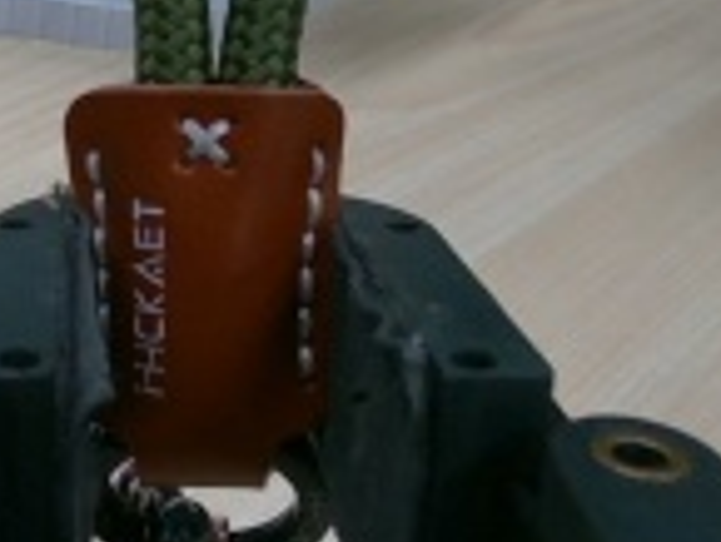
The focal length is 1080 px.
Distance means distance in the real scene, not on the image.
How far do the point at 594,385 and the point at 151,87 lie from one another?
0.644 ft

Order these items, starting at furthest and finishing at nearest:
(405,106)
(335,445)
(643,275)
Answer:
(405,106)
(643,275)
(335,445)

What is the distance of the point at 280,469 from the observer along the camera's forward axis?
10.5cm

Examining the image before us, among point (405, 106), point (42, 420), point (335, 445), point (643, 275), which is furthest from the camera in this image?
point (405, 106)

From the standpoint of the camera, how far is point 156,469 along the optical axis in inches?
4.00

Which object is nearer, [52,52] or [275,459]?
[275,459]

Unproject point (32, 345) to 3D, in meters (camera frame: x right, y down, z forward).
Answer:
(-0.024, 0.006, 0.076)

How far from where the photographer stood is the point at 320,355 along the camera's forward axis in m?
0.102

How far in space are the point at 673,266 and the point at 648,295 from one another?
0.017 m

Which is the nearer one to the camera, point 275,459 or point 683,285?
point 275,459

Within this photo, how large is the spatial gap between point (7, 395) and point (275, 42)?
0.140ft

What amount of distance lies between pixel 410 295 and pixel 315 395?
0.75 inches

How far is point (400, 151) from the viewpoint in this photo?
0.321 m

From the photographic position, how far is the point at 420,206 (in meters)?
0.304

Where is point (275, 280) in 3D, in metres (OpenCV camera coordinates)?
(-0.008, 0.001, 0.098)

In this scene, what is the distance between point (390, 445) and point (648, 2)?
1.229 ft

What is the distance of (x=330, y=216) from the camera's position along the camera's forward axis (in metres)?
0.101

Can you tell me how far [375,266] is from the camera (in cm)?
9.4

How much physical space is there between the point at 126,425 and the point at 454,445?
0.035 meters

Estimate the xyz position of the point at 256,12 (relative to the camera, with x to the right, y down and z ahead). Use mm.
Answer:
(-9, -23, 97)

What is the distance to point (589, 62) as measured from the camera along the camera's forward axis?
1.261 ft

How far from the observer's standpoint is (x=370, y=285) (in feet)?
0.302

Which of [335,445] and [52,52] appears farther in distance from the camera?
[52,52]
